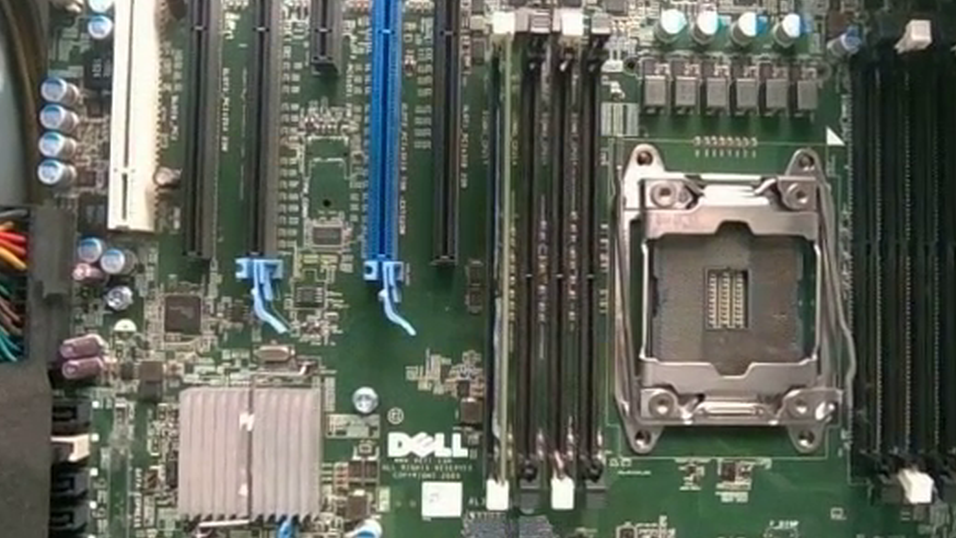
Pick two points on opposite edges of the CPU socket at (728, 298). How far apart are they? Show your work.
Actual size: about 8.5 cm
Edge pixels: (728, 175), (728, 426)
Apparent size = 426 - 175 = 251 px
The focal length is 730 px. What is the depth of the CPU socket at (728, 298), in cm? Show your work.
Distance from the camera = focal length * actual size / apparent size = 730 * 8.5 / 251 = 24.7 cm
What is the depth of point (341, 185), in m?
0.248
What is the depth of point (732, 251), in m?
0.247
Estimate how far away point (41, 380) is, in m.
0.215
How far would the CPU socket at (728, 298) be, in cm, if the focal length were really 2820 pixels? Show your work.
Distance from the camera = focal length * actual size / apparent size = 2820 * 8.5 / 251 = 95.5 cm
